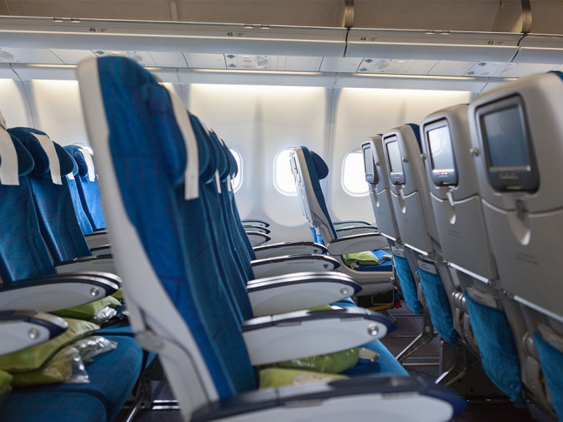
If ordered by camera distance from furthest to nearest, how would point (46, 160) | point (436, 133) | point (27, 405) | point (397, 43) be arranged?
1. point (397, 43)
2. point (46, 160)
3. point (436, 133)
4. point (27, 405)

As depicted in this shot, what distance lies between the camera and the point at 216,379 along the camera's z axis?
101 cm

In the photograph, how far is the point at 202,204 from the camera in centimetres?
136

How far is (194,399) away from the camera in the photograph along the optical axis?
1.00 m

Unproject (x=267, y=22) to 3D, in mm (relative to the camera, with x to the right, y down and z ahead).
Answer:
(-188, -2558, 5745)

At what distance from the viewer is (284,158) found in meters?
7.53

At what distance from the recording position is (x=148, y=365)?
7.25 ft

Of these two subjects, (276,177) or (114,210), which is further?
(276,177)

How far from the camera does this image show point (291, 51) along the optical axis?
5038mm

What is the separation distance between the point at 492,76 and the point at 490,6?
1.13 metres

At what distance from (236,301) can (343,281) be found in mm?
525

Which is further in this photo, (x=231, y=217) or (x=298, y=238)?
(x=298, y=238)

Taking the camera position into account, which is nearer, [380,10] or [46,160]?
[46,160]

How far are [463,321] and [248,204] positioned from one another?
5.61 meters

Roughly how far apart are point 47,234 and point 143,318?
1.72 m

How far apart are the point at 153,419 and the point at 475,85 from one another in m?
6.71

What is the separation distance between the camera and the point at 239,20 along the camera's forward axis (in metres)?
5.68

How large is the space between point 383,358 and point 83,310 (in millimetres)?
1466

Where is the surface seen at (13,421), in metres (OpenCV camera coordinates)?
(-0.80, 0.63, 1.28)

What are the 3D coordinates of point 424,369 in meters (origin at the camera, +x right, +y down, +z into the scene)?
(1.10, 1.22, 3.26)

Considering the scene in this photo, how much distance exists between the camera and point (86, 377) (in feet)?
4.98

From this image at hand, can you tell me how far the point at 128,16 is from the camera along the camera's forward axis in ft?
18.6

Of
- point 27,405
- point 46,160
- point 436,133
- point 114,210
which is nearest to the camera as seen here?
point 114,210
